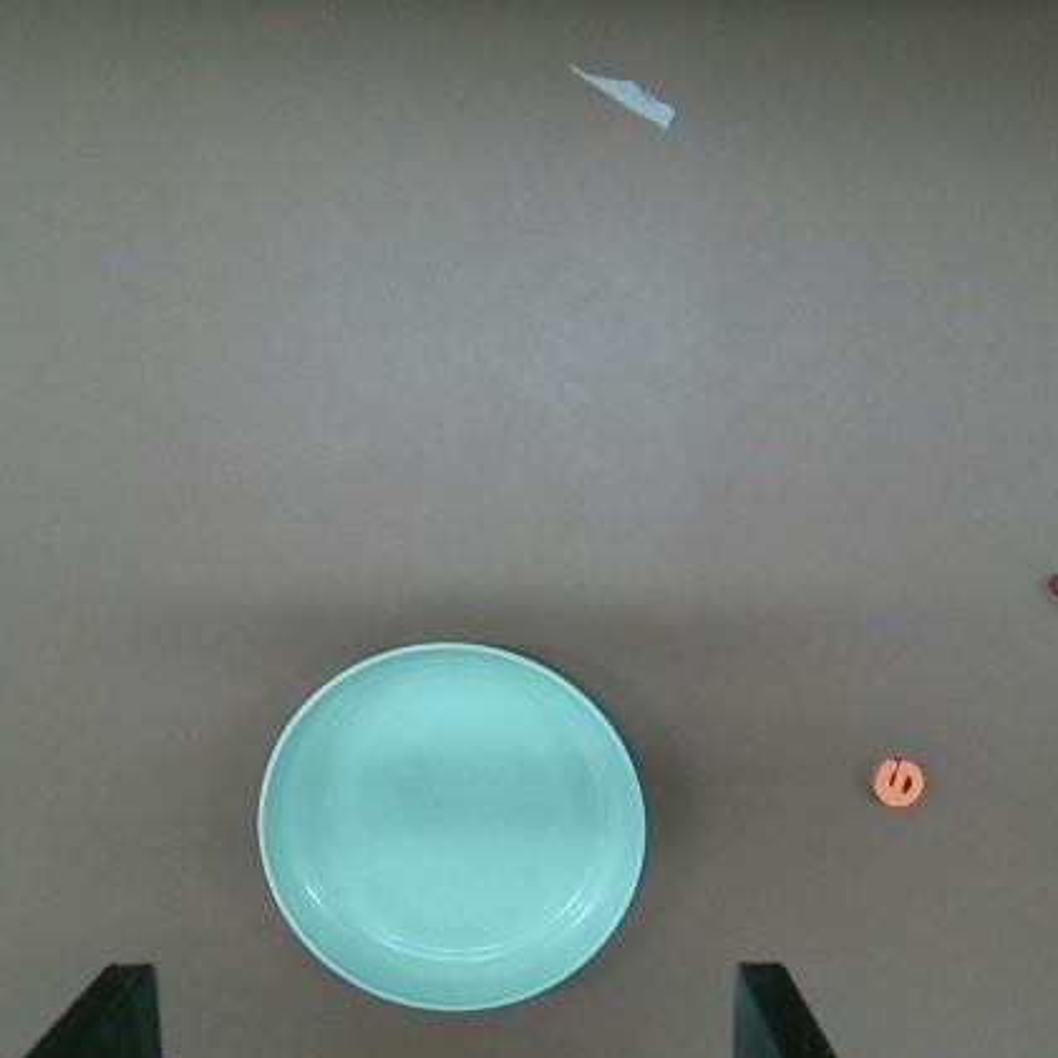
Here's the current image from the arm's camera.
What's the distance from my viewpoint to the green plate?
=> 20.3 inches.
Across, is the green plate bigger than 4 inches?
=> Yes.
